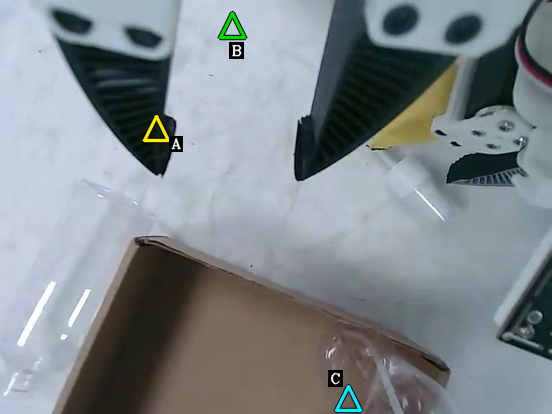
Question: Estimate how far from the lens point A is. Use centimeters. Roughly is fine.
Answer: 11

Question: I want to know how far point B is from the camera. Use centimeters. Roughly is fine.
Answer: 24

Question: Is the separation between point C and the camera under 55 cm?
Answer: yep

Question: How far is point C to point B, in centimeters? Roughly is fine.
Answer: 24

